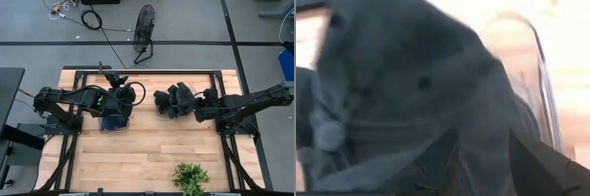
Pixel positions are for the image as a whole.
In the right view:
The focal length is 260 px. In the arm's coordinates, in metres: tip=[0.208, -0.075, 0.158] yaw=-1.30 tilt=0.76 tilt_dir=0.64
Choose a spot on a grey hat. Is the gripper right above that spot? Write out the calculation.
Grey hat: pixel (393, 85)
Spot straight below the gripper: (528, 166)
Offset right in the picture ≈ -0.085 m
Offset up in the picture ≈ 0.054 m
Picture right, in the arm's axes = (cos(yaw), sin(yaw)) = (cos(-1.30), sin(-1.30)) = (0.267, -0.964)
Picture up, in the arm's axes = (-sin(yaw), cos(yaw)) = (0.964, 0.267)
Move = offset right · picture right + offset up · picture up = -0.085 · (0.267, -0.964) + 0.054 · (0.964, 0.267) = (0.029, 0.096) m
Goal = tip + move = (0.208, -0.075) + (0.029, 0.096) = (0.237, 0.021) m
Length of the move = √(0.029² + 0.096²) = 0.100 m
Lined up (within 0.02 m)? 0.100 ≥ 0.02, so no
